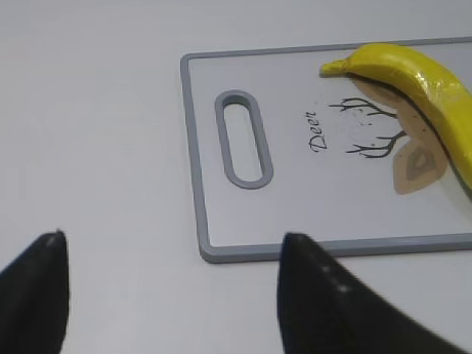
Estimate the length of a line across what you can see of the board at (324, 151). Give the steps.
Actual size ≈ 21.2 cm
Endpoints: (190, 160), (442, 144)
Size in pixels = sqrt((442 - 190)^2 + (160 - 144)^2) = 253 px
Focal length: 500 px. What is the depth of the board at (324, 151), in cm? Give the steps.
Distance = focal length * actual size / size in pixels = 500 * 21.2 / 253 = 41.9 cm
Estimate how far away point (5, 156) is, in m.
0.453
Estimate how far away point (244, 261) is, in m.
0.374
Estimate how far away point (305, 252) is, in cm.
10.4
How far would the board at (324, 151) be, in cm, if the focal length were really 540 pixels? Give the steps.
Distance = focal length * actual size / size in pixels = 540 * 21.2 / 253 = 45.2 cm
